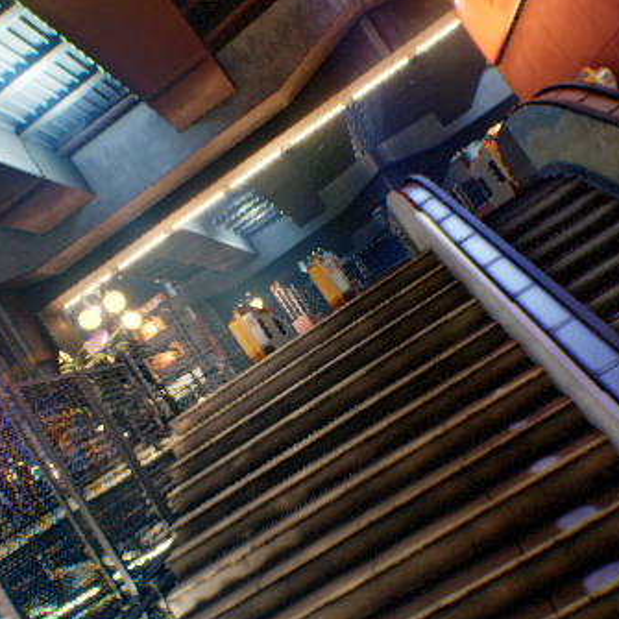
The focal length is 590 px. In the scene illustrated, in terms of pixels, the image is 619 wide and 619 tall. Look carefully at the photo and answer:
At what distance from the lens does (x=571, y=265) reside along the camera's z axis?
6313 mm

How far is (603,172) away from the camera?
655 centimetres

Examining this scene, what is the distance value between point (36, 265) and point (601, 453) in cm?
1820

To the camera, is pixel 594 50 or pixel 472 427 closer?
pixel 472 427

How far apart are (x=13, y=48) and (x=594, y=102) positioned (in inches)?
498

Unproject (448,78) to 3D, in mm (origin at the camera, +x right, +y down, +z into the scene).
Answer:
(7208, -11948, 31117)

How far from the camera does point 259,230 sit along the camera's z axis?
40057 millimetres

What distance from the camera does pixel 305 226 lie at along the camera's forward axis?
39.7 meters

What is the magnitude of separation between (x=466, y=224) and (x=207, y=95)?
13110 mm

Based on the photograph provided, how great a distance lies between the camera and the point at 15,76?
46.1 ft

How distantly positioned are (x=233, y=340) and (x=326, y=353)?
34591mm

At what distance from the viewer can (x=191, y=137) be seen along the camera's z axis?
17.9m

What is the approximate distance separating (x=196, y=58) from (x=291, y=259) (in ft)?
86.4

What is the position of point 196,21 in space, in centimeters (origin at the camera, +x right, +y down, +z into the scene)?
(-312, -797, 1662)

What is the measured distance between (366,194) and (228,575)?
121ft

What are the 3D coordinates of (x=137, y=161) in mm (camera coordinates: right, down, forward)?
(-5246, -4483, 18173)

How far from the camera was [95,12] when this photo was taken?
1168 centimetres

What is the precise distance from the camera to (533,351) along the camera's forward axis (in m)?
4.85

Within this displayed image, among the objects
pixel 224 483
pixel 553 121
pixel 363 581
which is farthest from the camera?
pixel 553 121

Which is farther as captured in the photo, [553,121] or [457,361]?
[553,121]

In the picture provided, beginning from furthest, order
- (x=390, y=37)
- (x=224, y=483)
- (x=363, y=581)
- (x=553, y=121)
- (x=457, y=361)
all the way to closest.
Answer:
(x=390, y=37)
(x=553, y=121)
(x=224, y=483)
(x=457, y=361)
(x=363, y=581)

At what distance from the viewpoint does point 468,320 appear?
6057 millimetres

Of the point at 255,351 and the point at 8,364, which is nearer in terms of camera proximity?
the point at 255,351
